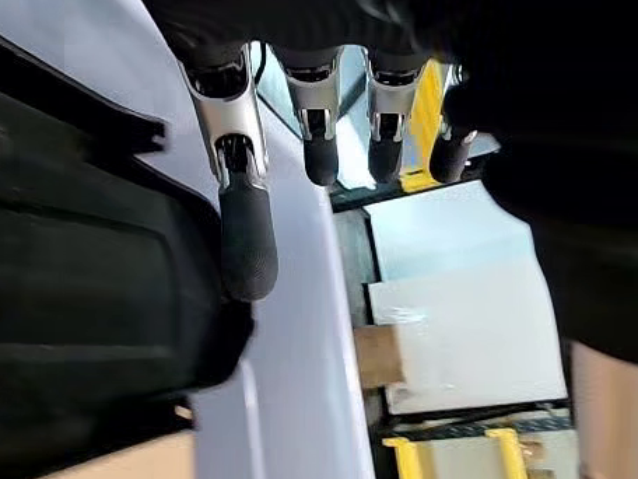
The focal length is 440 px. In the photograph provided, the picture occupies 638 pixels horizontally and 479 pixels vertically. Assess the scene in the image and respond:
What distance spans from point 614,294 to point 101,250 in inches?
4.82

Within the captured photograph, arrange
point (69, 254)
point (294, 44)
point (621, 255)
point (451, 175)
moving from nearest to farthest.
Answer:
point (621, 255) → point (294, 44) → point (69, 254) → point (451, 175)

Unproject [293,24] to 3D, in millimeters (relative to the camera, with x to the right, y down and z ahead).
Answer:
(-5, -40, 85)

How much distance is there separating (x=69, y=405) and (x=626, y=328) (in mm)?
125

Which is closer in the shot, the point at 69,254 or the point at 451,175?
the point at 69,254

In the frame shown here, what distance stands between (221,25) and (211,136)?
45 millimetres

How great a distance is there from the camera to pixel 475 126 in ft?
0.23

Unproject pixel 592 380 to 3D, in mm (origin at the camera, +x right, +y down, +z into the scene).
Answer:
(47, 24, 72)

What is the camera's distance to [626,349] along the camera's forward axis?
2.52 inches

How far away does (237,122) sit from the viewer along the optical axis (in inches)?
5.13

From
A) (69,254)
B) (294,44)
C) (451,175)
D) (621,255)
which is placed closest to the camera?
(621,255)

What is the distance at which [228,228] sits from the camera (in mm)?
128

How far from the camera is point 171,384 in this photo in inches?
5.79

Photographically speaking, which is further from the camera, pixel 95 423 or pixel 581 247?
pixel 95 423

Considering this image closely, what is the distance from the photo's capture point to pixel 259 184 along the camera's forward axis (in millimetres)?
137

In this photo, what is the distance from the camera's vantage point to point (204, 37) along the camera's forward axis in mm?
94

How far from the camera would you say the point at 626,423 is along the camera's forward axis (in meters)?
0.07

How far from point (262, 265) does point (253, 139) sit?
0.129 feet

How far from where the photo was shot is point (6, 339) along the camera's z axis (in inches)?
3.97

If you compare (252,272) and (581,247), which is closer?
(581,247)

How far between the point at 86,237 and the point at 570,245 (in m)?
0.12

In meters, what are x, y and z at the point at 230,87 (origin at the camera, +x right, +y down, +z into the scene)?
(-0.023, -0.040, 0.121)
